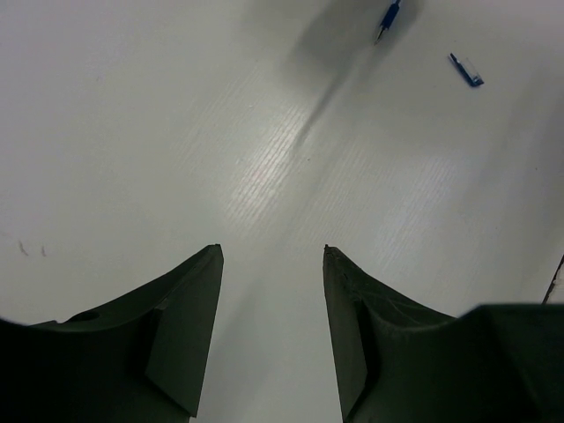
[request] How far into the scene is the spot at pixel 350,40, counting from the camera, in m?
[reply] 0.372
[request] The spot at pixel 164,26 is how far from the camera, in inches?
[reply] 13.3
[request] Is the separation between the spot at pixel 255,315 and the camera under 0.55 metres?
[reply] Yes.
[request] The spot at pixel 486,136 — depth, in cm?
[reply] 39.1
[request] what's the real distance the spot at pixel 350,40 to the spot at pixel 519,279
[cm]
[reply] 32.3
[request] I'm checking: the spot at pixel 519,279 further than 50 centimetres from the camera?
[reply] No.
